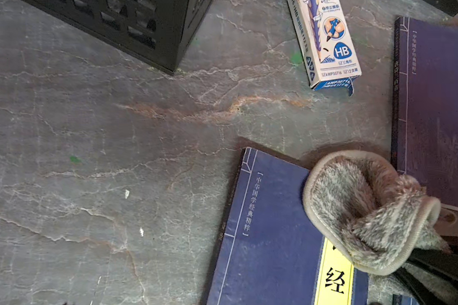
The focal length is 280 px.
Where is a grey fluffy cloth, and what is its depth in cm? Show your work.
Location: (364, 210)
Edge pixels: (333, 247), (418, 182)
Span in pixels = √((418 − 333)² + (247 − 182)²) = 107 px
Real span ≈ 8.1 cm
Distance from the camera = focal length × real span / span in pixels = 280 × 8.1 / 107 = 21.2 cm
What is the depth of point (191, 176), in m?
0.230
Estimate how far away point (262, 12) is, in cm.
27.6
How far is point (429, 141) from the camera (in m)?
0.283
